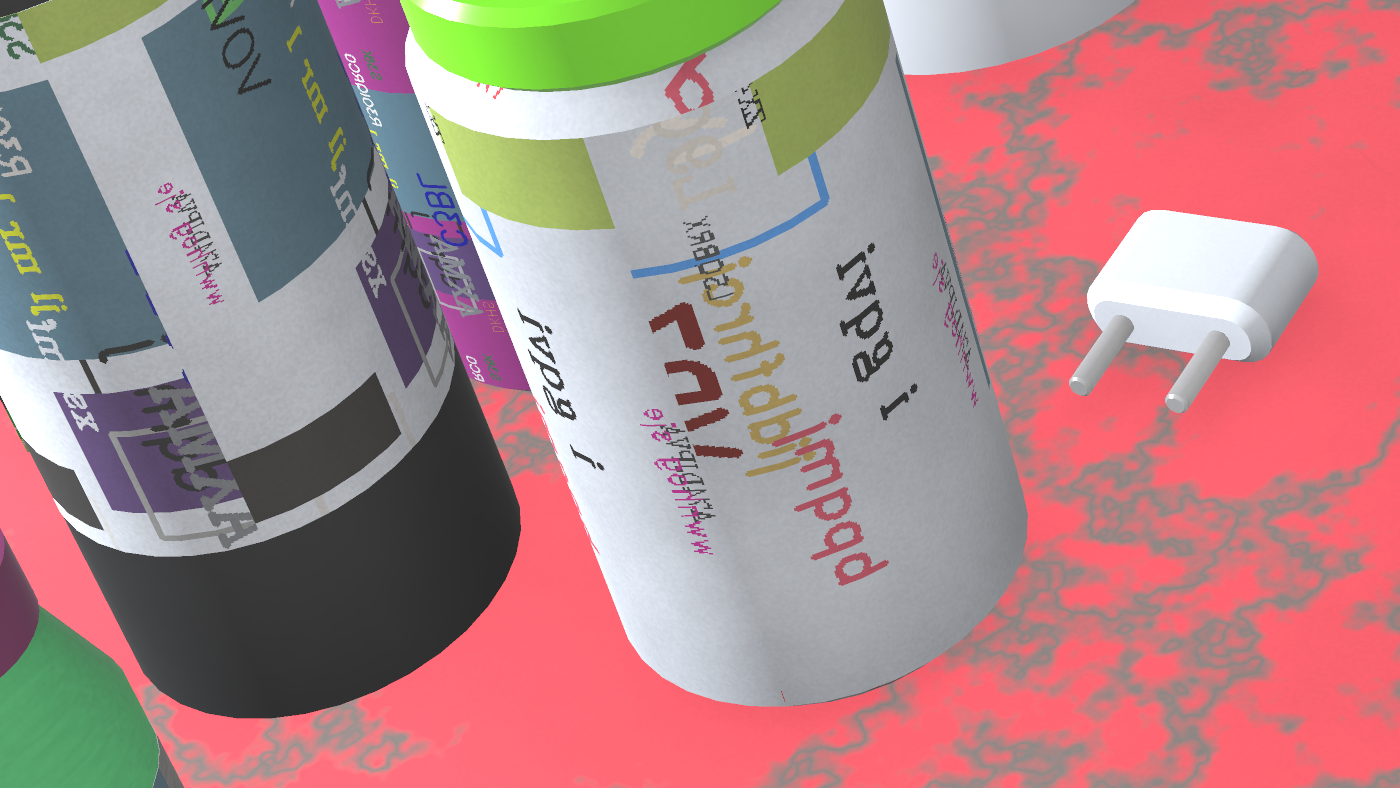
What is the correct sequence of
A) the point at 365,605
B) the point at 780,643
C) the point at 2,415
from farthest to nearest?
1. the point at 2,415
2. the point at 365,605
3. the point at 780,643

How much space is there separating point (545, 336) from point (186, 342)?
0.064 m

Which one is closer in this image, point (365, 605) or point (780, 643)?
point (780, 643)

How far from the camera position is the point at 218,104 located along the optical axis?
56.0 cm

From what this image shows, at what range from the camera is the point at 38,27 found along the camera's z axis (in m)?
0.539

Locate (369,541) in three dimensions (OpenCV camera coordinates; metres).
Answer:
(-0.057, 0.025, 0.613)

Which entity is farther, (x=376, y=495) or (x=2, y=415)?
(x=2, y=415)

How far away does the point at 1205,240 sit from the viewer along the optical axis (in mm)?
639

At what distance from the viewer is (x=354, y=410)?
0.600m

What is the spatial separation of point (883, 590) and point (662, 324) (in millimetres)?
67

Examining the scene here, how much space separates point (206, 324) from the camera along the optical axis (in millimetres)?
577

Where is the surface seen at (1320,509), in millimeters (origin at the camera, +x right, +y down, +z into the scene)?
(104, 19, 600)

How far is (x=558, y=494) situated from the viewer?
2.156ft

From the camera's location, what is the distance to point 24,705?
1.659ft

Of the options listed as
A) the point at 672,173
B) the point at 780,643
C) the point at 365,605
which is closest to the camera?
the point at 672,173

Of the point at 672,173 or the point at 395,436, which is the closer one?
the point at 672,173

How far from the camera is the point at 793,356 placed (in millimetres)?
544

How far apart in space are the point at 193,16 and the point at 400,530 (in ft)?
0.353

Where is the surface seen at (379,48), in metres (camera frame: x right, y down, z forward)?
(-0.056, -0.061, 0.626)

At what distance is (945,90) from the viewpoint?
72.2 cm

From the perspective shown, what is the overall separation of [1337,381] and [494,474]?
150 mm

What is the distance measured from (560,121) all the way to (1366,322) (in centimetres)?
18.2
